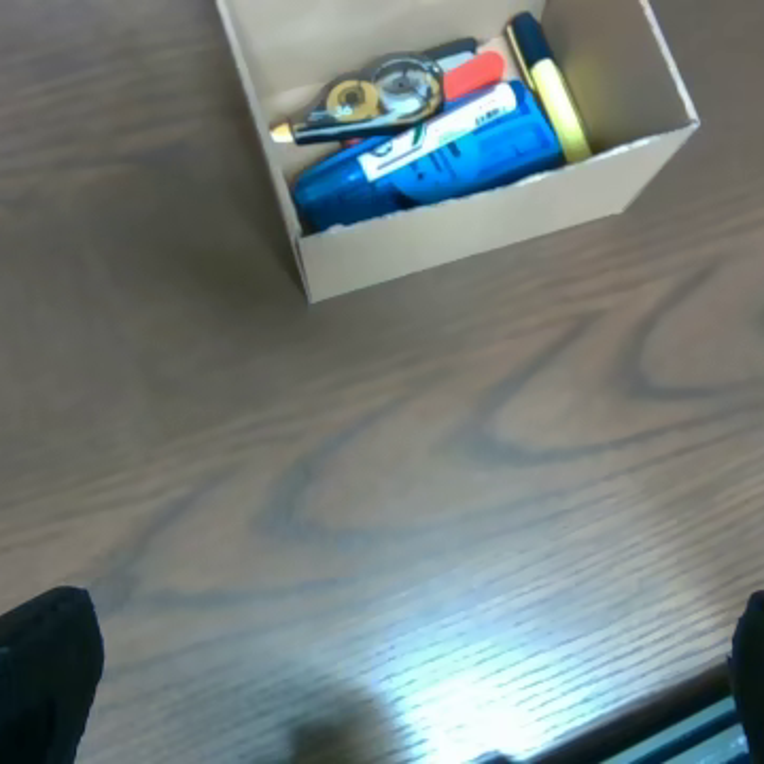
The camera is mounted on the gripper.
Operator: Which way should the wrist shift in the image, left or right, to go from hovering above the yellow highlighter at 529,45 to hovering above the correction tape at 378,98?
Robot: left
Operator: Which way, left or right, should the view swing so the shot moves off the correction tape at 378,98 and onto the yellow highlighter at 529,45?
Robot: right
